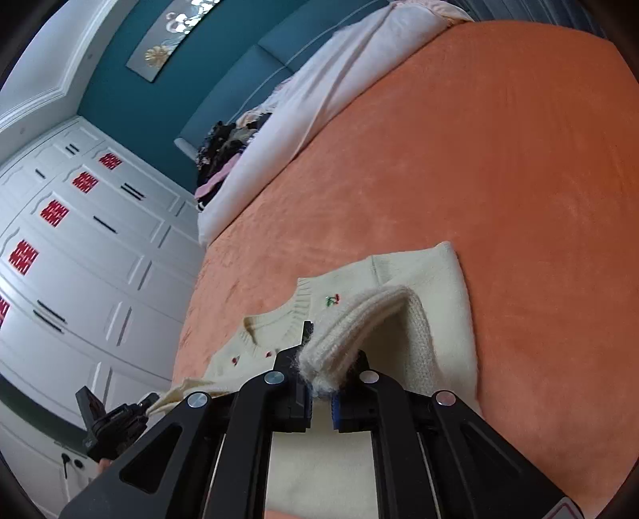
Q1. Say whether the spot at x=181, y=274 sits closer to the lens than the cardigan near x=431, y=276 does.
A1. No

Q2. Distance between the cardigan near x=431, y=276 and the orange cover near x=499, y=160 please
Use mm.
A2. 172mm or so.

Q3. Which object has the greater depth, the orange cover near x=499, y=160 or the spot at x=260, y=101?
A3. The spot at x=260, y=101 is the more distant one.

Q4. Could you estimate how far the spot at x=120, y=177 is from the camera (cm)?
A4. Close to 142.3cm.

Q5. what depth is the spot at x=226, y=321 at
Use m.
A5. 0.519m from the camera.

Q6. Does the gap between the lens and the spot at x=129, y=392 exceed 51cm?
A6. Yes

